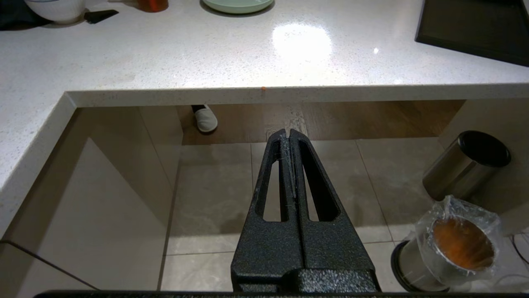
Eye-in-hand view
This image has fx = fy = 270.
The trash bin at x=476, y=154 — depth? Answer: 120 cm
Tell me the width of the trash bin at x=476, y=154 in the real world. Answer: 20 cm
